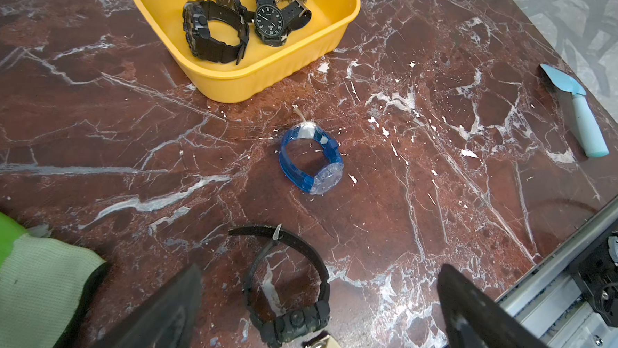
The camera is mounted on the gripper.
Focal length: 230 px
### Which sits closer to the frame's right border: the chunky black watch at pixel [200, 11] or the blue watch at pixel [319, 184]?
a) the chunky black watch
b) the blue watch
b

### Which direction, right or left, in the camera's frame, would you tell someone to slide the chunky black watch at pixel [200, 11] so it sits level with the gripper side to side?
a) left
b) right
b

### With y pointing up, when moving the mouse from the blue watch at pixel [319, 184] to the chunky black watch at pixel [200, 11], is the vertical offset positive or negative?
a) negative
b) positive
b

